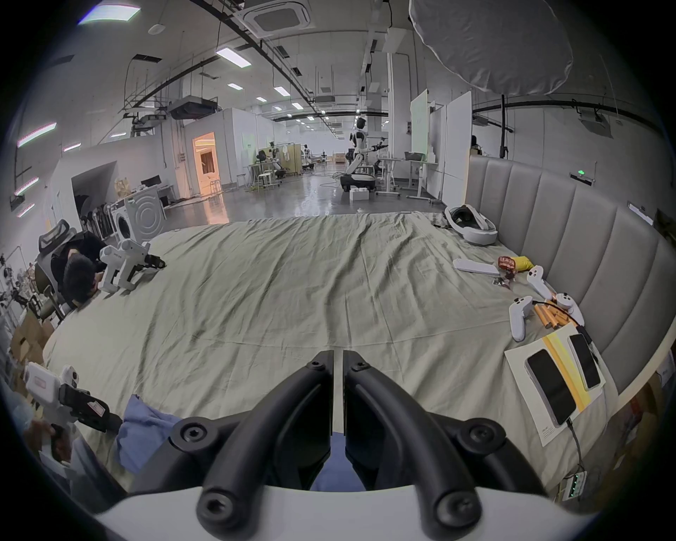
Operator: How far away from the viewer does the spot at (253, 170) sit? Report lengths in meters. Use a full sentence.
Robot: The picture puts the spot at (253, 170) at a depth of 5.70 m.
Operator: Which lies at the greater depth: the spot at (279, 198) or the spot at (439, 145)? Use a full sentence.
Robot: Between the spot at (279, 198) and the spot at (439, 145), the greater distance from the camera belongs to the spot at (279, 198).
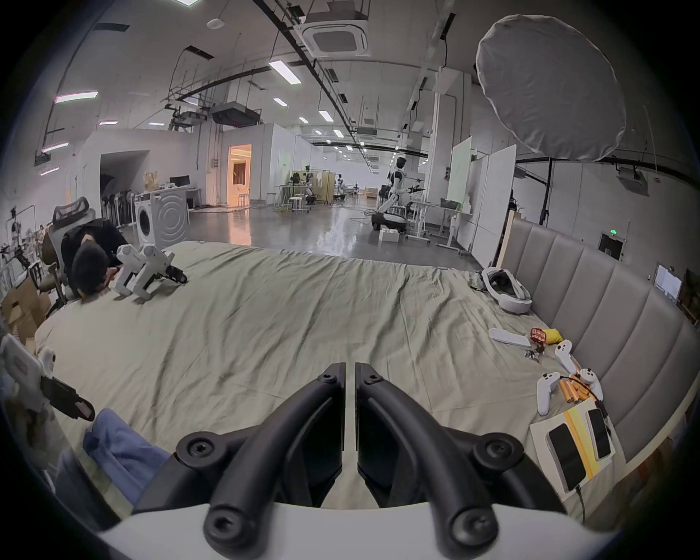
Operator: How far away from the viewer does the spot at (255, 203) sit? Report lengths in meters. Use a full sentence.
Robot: The picture puts the spot at (255, 203) at a depth of 6.18 m.
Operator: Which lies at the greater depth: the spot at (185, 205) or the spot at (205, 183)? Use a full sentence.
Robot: Between the spot at (185, 205) and the spot at (205, 183), the greater distance from the camera belongs to the spot at (205, 183).
